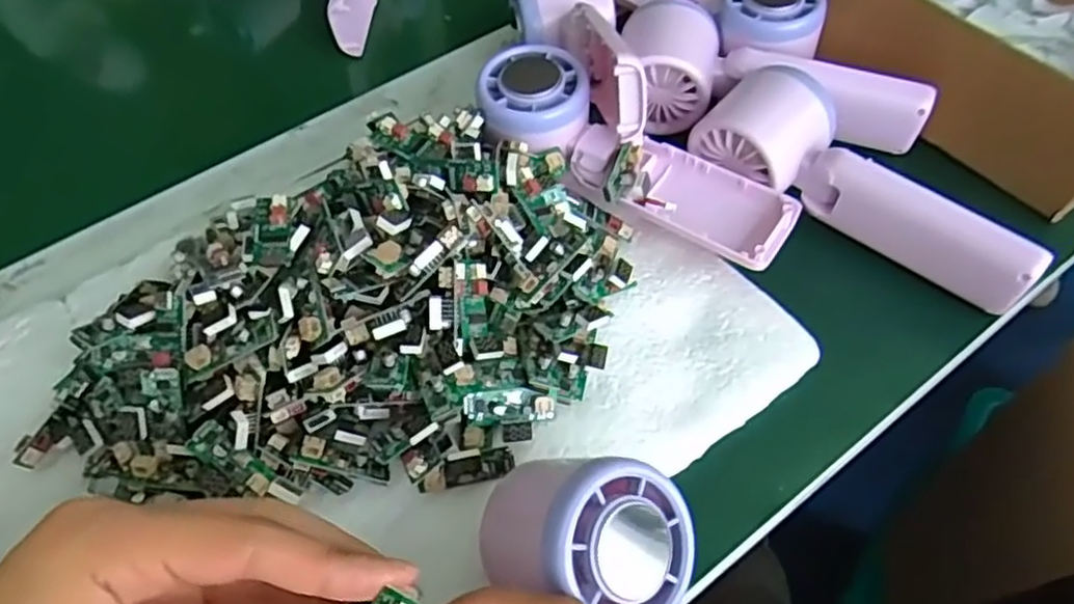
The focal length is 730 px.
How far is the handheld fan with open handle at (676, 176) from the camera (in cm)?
35.2
